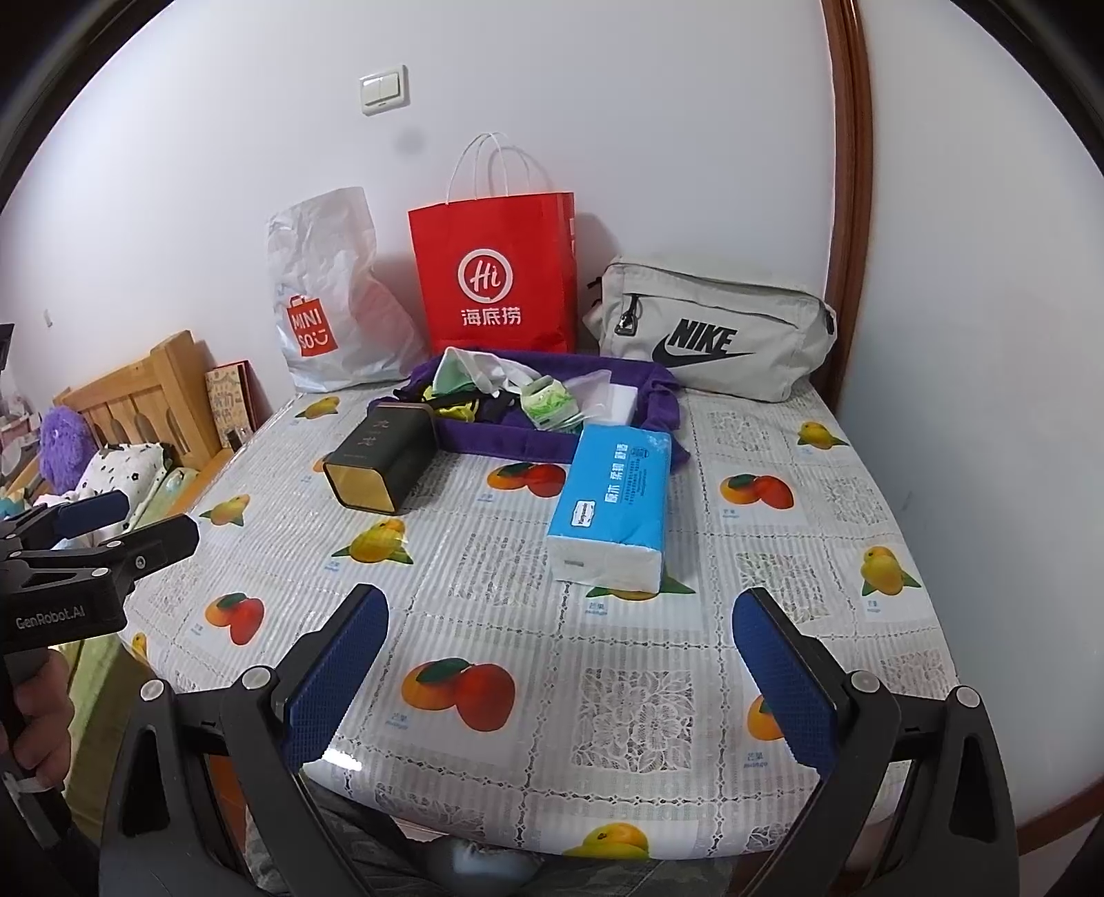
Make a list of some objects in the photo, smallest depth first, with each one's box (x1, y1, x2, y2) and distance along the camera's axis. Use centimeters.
- blue tissue pack: [546, 425, 671, 593]; 31.2 cm
- black box: [323, 402, 437, 514]; 37.9 cm
- purple fabric basket: [410, 351, 689, 466]; 46.4 cm
- white plastic bag: [267, 187, 426, 393]; 54.9 cm
- red paper bag: [409, 193, 577, 353]; 56.5 cm

